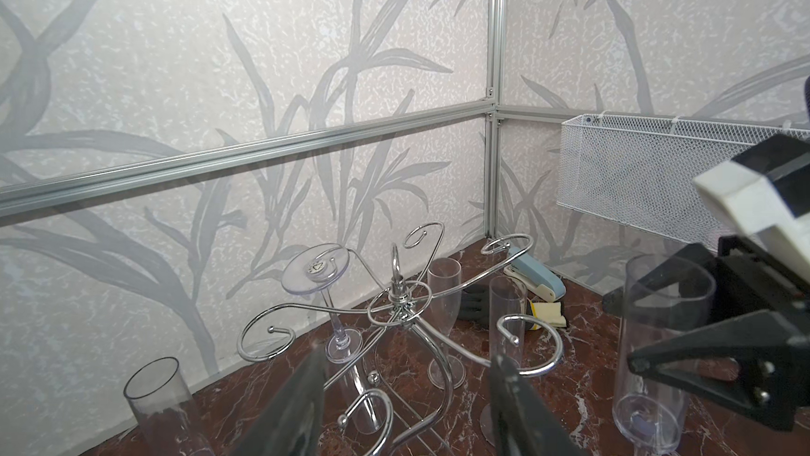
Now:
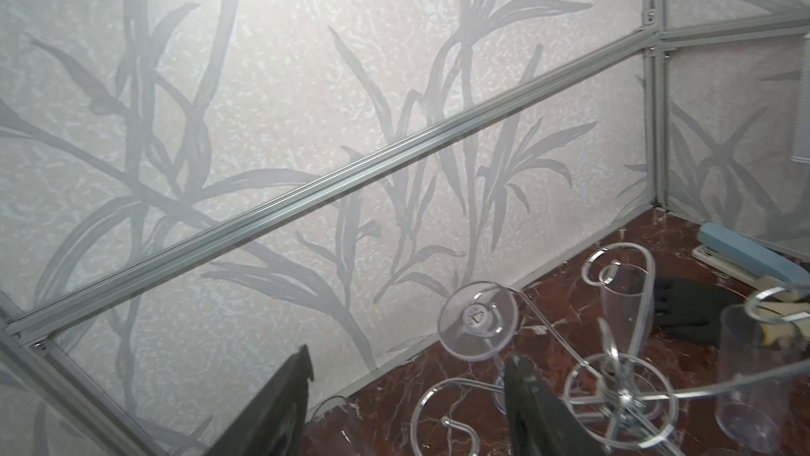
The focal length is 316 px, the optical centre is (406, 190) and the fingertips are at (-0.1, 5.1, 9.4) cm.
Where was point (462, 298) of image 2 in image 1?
[309, 256]
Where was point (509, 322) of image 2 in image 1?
[342, 268]
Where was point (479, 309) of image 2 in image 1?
[320, 261]
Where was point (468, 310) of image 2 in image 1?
[311, 263]
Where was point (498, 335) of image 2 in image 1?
[330, 278]
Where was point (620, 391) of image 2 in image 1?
[400, 297]
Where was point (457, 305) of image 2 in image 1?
[303, 259]
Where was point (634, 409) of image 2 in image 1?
[407, 307]
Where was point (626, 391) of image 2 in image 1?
[403, 296]
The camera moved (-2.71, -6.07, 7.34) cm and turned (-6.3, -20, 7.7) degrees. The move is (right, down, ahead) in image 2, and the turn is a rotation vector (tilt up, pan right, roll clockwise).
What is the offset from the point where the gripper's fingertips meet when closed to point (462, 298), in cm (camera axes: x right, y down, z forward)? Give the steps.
Same point in image 1: (309, 256)
Lens distortion: small
Corrected for the turn = (309, 256) rotated by (6.3, 20, -7.7) degrees = (429, 223)
Shift in y = 223 - 298 = -75 px
Pixels from centre = 223 - 190 = 33 px
Depth = (focal length * move down - pixels from centre * move ahead) / shift = (316 * (-6.07) - 33 * 7.34) / (-75) = (-1918.12 - 242.22) / (-75) = -2160.34 / (-75) = 28.8 cm
Right of the camera ~ 5.2 cm
Down from the camera ~ 9.2 cm
Offset = (right, down, depth) - fingertips = (5.2, 9.2, 28.8) - (-0.1, 5.1, 9.4) = (5.3, 4.1, 19.4) cm
Is that point where the fingertips would close? no
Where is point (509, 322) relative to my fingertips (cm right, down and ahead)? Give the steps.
Same point in image 1: (342, 268)
Lens distortion: small
Corrected for the turn = (342, 268) rotated by (6.3, 20, -7.7) degrees = (462, 232)
Shift in y = 232 - 322 = -90 px
Pixels from centre = 232 - 190 = 42 px
Depth = (focal length * move down - pixels from centre * move ahead) / shift = (316 * (-6.07) - 42 * 7.34) / (-90) = (-1918.12 - 308.28) / (-90) = -2226.4 / (-90) = 24.7 cm
Right of the camera ~ 8.1 cm
Down from the camera ~ 9.6 cm
Offset = (right, down, depth) - fingertips = (8.1, 9.6, 24.7) - (-0.1, 5.1, 9.4) = (8.2, 4.5, 15.3) cm
Is that point where the fingertips would close? no
